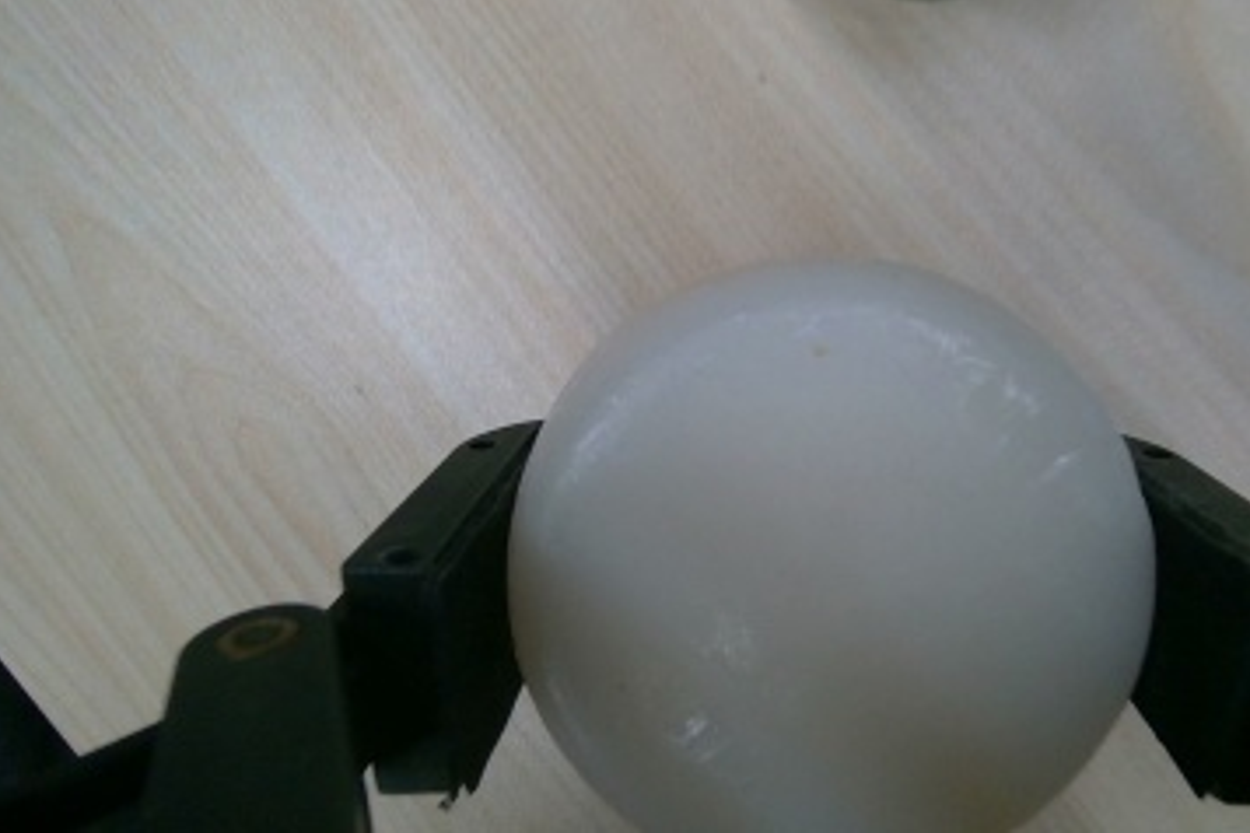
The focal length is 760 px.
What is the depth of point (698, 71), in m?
0.134
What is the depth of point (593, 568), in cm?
7.4
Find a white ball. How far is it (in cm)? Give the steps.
Location: (831, 547)
Opposite edges: (512, 547), (1150, 547)
Span in pixels = 1150 - 512 = 638 px
Real span: about 6.4 cm
Depth = focal length * real span / span in pixels = 760 * 6.4 / 638 = 7.6 cm
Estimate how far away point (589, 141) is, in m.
0.136
